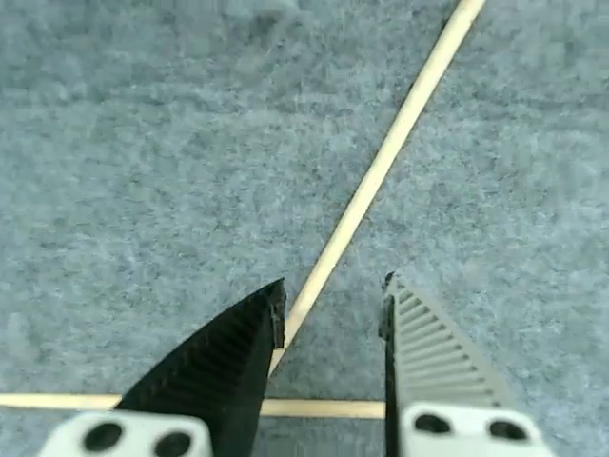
(1) In this picture, how far from the camera is the crosswise chopstick at (x=323, y=407), in inches? Return JSON.
Solution: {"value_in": 6.7}
(2) Is the surface at (x=465, y=412) in front of the surface at (x=258, y=379), as seen from the camera? Return JSON.
Solution: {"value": true}
(3) Which object, the surface at (x=372, y=351) or the surface at (x=434, y=346), has more distance to the camera? Return JSON.
Solution: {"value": "surface at (x=372, y=351)"}
(4) Determine the distance from the surface at (x=258, y=379) to the crosswise chopstick at (x=323, y=407). In inches, please. Return JSON.
Solution: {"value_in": 2.9}
